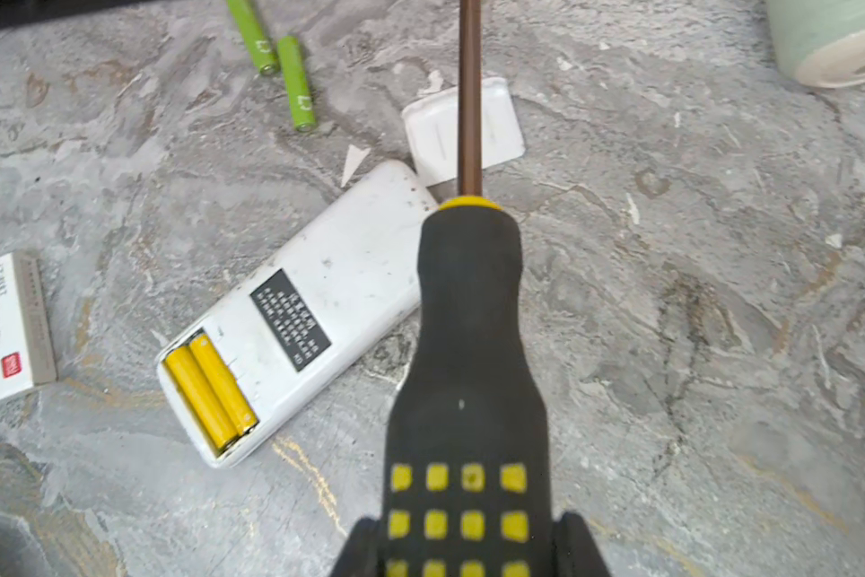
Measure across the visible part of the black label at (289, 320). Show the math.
Physical size: about 3.7 cm
Edge pixels: (264, 281), (315, 358)
Size in pixels = sqrt((315 - 264)^2 + (358 - 281)^2) = 92 px
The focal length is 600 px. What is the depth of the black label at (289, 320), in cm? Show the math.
Distance from the camera = focal length * physical size / size in pixels = 600 * 3.7 / 92 = 24.1 cm
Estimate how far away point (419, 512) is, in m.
0.073
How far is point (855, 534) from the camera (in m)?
0.222
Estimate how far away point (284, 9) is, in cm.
29.4
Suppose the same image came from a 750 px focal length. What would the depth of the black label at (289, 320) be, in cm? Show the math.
Distance from the camera = focal length * physical size / size in pixels = 750 * 3.7 / 92 = 30.2 cm
